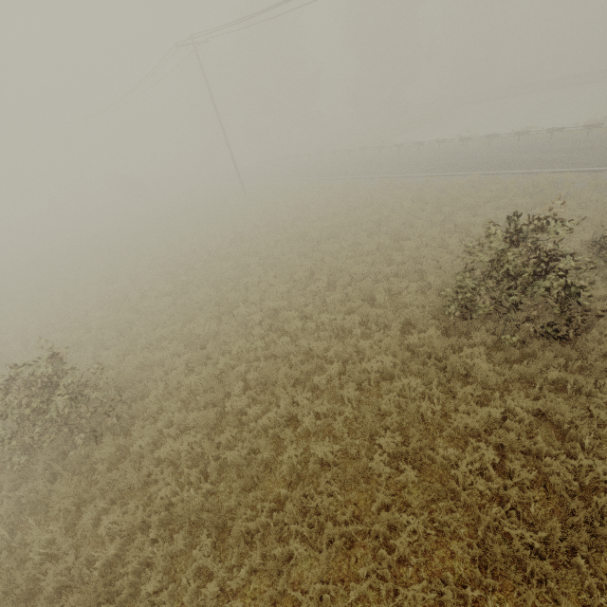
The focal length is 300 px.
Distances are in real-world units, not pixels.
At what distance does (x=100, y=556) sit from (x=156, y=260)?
1604cm

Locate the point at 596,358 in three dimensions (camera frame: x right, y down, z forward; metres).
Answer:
(7.08, 1.34, 7.34)

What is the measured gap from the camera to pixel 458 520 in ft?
18.3

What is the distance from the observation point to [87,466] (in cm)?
812

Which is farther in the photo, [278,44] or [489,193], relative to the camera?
[278,44]

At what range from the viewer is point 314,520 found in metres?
5.98

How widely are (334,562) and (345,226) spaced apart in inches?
598

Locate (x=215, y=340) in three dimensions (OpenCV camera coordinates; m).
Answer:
(-3.43, 1.43, 11.88)

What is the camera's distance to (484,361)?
824cm

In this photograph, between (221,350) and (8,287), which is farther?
(8,287)

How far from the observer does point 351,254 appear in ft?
48.0

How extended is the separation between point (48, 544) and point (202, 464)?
12.0 feet

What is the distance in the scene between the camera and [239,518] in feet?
20.2

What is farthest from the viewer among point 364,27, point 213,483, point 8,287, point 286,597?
point 364,27

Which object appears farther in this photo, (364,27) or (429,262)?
(364,27)

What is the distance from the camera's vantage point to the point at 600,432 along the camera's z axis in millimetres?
6070

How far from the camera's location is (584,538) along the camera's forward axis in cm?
460

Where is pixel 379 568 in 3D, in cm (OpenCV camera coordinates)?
(131, 454, 520)

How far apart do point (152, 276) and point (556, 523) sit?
19.1 m

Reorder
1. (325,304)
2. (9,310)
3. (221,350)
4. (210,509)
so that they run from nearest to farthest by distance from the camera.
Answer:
(210,509)
(221,350)
(325,304)
(9,310)
